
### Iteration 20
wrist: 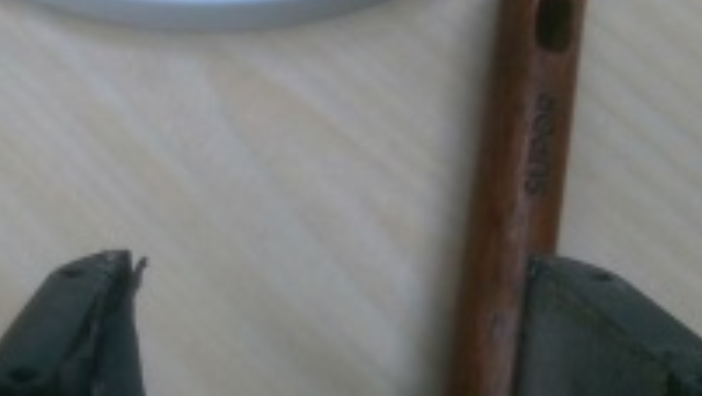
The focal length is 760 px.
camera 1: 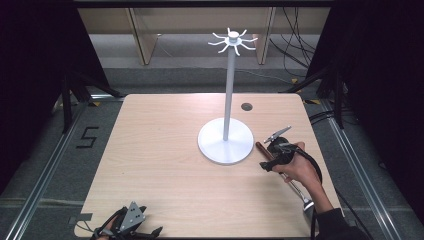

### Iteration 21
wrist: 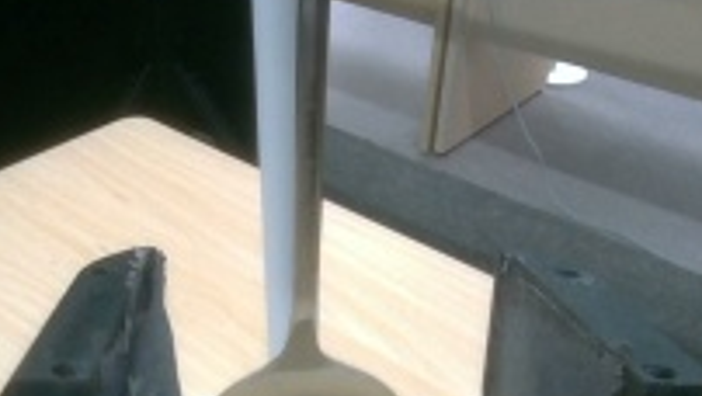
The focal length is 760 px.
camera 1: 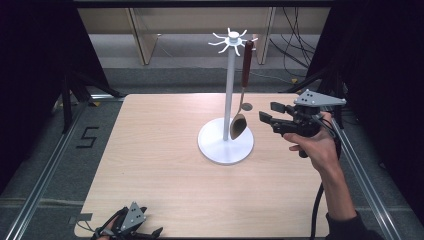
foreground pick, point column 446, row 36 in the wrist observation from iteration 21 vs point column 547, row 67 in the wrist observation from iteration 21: Point column 446, row 36 in the wrist observation from iteration 21
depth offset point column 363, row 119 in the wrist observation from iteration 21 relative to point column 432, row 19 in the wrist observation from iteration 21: 296 mm
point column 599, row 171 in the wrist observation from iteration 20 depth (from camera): 176 mm
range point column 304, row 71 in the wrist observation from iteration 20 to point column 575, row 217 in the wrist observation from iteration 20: 68 mm
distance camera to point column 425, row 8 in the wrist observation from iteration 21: 1827 mm
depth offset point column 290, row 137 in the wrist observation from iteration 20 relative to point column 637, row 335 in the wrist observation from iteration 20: 87 mm
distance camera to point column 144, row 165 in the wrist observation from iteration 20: 162 mm
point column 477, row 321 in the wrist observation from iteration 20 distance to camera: 151 mm
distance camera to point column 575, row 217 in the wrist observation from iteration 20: 173 mm
